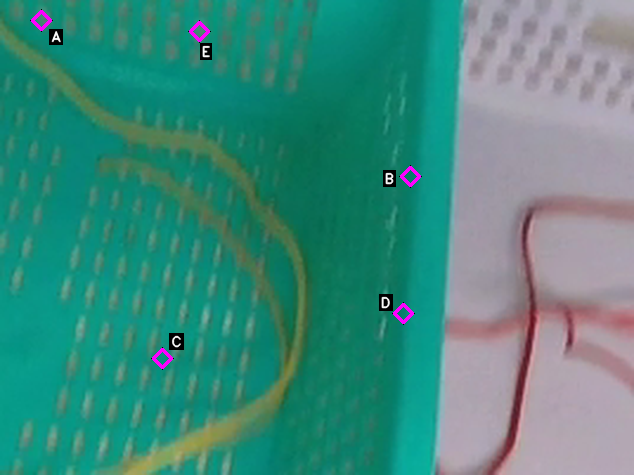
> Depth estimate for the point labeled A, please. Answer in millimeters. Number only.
420
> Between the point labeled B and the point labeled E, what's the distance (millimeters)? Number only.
144
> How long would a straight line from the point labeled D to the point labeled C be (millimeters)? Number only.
123
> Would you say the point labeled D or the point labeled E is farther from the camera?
point labeled E
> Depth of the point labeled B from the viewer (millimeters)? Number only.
318
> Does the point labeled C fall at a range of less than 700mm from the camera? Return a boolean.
True
